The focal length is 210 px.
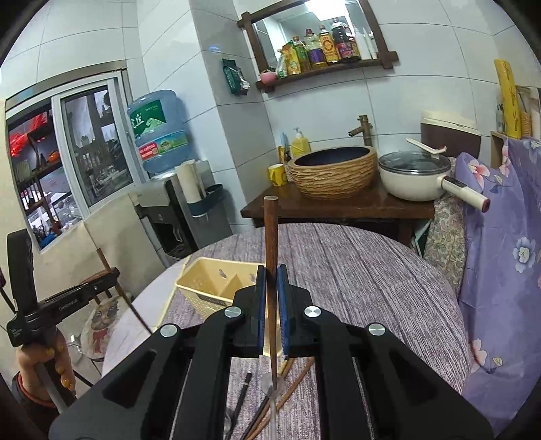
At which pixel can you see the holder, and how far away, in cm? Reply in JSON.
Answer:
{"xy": [215, 283], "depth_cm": 34.0}

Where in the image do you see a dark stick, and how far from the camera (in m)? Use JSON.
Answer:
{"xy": [242, 395], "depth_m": 0.227}

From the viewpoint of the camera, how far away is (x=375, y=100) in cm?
80.6

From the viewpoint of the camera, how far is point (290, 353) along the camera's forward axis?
0.218ft

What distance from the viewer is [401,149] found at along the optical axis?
0.861 m

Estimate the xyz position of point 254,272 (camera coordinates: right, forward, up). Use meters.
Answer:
(-0.023, 0.290, -0.078)

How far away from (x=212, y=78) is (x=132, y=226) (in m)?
0.840

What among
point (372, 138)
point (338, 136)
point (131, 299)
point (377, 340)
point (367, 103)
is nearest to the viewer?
point (377, 340)

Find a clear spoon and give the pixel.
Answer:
(268, 383)

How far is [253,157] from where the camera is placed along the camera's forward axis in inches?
40.17

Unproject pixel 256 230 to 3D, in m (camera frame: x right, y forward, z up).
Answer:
(-0.051, 0.704, -0.041)

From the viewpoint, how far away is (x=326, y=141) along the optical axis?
1.044m

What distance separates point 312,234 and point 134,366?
22.73 inches

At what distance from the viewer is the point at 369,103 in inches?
32.58

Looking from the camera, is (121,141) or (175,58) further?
(121,141)

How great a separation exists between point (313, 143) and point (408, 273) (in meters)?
0.900

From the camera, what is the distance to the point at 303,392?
217 millimetres

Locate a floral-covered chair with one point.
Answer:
[501, 243]

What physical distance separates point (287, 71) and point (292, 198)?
0.651m

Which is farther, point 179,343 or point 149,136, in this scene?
point 149,136

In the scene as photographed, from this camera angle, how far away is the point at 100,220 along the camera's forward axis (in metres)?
0.773
